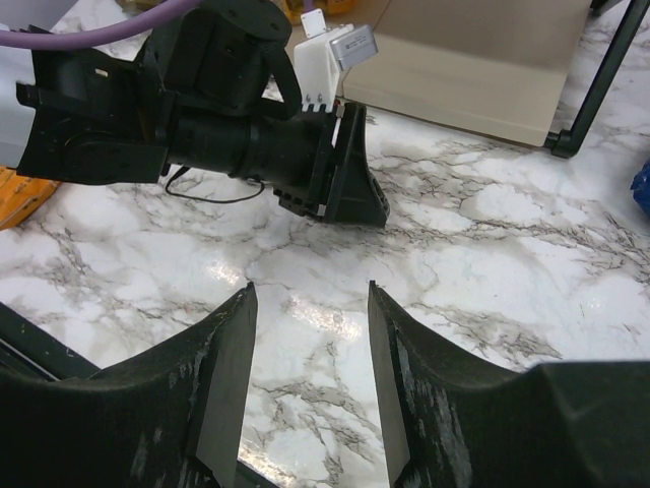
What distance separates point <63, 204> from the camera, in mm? 483
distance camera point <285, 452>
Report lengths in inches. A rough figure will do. 14
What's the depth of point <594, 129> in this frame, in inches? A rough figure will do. 17
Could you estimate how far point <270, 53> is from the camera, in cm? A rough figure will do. 23
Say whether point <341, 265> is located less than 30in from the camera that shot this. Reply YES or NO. YES
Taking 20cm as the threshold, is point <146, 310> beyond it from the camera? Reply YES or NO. YES
